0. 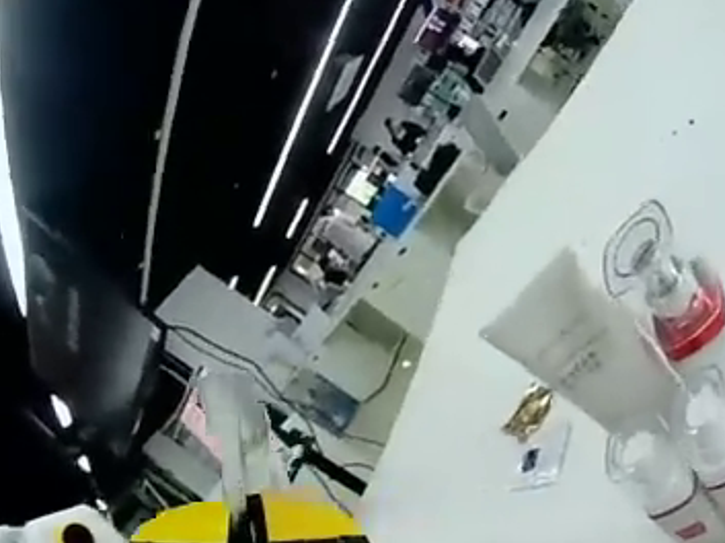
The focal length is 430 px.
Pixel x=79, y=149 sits 7.5 ft from the camera.
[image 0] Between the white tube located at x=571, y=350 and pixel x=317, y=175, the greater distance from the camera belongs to pixel x=317, y=175.
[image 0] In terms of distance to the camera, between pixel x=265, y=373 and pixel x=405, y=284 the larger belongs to pixel x=265, y=373.
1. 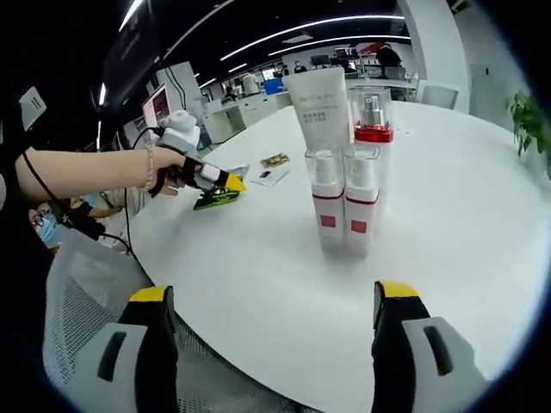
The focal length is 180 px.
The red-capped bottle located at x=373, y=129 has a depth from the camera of 0.4 ft.
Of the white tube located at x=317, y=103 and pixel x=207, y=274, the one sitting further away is pixel x=207, y=274.
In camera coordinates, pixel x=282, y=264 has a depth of 0.7 ft.
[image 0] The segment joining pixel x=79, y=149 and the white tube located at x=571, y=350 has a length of 9.6 ft.
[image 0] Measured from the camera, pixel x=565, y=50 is 9.6 ft away.
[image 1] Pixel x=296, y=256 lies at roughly 0.7 ft from the camera.
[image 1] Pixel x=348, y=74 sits 9.2 ft from the camera.
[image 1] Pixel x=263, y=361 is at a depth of 0.4 ft.
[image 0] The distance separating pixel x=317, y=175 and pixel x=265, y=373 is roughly 9.5 ft.
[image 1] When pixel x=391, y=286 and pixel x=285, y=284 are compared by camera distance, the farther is pixel x=285, y=284.
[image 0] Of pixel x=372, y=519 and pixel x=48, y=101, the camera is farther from pixel x=48, y=101.
